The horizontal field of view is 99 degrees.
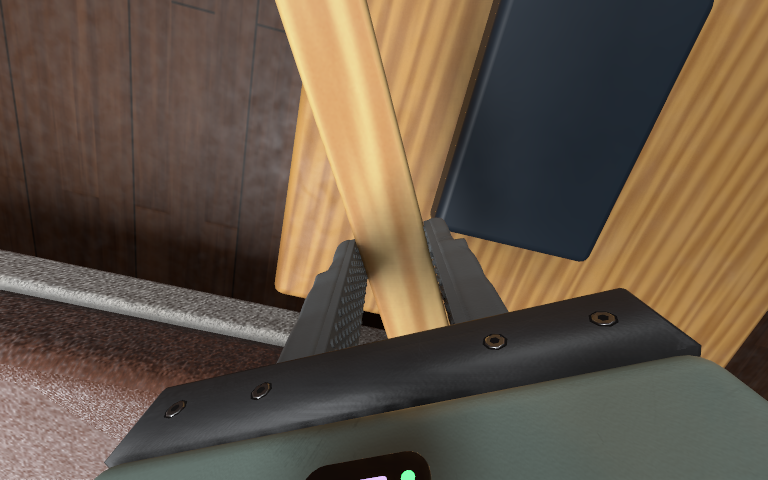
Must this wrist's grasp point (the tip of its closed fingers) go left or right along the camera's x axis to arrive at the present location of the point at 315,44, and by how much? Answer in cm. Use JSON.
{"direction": "left", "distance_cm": 3.6}

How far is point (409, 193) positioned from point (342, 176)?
0.114 feet

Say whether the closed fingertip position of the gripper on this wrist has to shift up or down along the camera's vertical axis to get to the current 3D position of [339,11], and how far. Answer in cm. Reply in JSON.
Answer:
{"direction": "up", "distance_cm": 10.2}

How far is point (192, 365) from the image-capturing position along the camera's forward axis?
647 millimetres

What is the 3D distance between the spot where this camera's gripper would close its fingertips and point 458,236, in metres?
0.264

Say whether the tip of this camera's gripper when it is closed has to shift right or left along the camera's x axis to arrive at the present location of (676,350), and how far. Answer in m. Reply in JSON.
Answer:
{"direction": "right", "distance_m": 0.041}

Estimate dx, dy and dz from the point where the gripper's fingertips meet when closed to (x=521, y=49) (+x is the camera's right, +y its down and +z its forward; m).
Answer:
(0.116, -0.174, 0.106)

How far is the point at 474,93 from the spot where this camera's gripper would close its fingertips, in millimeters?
205

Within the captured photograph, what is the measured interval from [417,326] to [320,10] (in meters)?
0.166

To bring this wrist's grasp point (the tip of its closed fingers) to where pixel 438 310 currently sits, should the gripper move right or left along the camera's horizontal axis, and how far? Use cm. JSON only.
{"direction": "right", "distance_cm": 2.6}

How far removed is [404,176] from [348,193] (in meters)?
0.030

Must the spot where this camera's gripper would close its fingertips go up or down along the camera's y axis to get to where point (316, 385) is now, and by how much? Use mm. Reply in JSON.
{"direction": "down", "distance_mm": 25}

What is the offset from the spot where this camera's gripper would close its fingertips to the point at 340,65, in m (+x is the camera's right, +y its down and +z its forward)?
(-0.026, -0.083, -0.039)

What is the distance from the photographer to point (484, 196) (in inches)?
13.30

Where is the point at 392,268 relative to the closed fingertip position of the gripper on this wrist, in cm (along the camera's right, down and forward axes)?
(-0.1, 1.1, -0.4)

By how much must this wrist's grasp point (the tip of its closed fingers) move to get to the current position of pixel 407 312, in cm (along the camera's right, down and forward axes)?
(0.8, 3.7, 0.6)

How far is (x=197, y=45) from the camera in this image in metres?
1.048

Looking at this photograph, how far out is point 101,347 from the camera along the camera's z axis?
0.636m

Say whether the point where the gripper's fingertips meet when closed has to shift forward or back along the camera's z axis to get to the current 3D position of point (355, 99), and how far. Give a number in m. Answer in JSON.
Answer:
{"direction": "back", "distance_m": 0.034}

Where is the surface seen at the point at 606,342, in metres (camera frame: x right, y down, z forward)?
(0.039, 0.018, 0.058)
